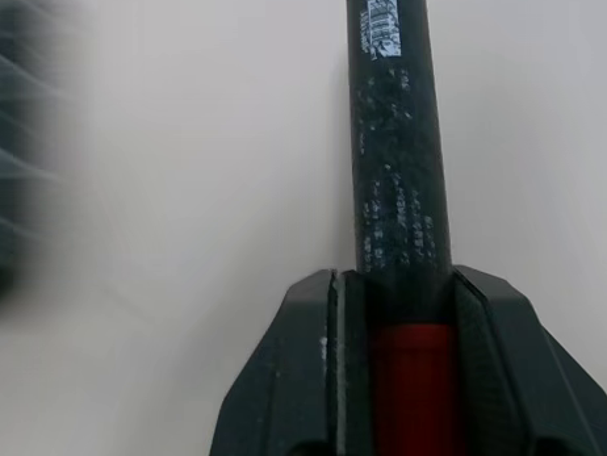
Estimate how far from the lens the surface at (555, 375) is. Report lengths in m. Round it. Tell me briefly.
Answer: Somewhere near 0.06 m.
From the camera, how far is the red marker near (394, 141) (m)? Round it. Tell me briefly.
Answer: The red marker near (394, 141) sits about 0.09 m away.
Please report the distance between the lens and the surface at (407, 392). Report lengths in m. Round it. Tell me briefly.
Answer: Close to 0.08 m.
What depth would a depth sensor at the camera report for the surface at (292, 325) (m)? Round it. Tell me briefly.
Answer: It's about 0.07 m away.
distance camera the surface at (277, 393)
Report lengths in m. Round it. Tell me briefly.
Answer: Looks like 0.06 m.
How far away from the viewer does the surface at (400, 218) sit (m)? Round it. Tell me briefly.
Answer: That's 0.09 m.
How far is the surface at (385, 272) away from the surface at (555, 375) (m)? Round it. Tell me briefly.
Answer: They're about 0.03 m apart.
